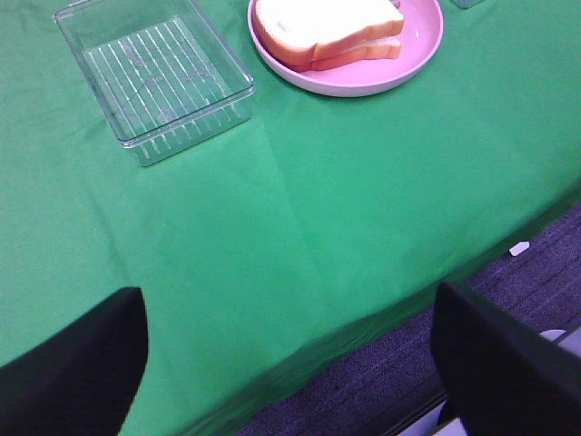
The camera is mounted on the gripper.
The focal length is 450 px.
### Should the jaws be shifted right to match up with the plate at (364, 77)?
yes

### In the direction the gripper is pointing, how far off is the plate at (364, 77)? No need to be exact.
39 cm

